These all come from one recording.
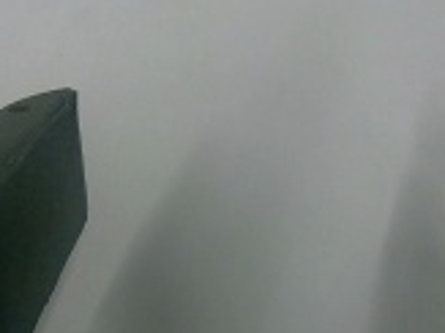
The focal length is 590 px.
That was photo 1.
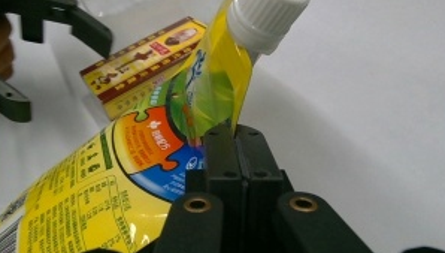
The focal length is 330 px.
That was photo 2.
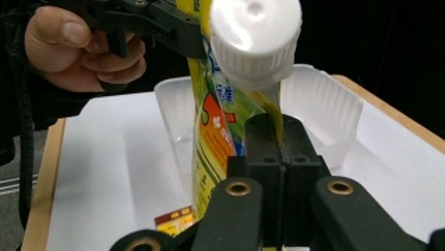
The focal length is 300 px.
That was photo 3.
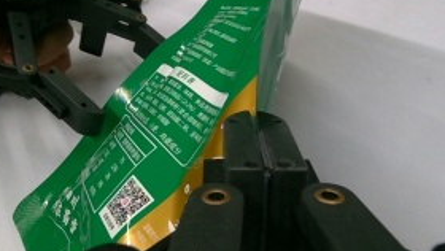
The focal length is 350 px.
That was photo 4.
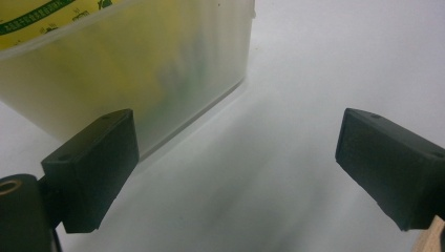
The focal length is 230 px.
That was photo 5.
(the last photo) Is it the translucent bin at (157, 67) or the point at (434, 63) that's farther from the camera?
The point at (434, 63)
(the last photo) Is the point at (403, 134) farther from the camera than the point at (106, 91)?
No
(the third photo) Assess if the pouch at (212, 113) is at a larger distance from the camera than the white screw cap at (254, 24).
Yes
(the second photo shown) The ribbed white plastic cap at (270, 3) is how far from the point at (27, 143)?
0.244m
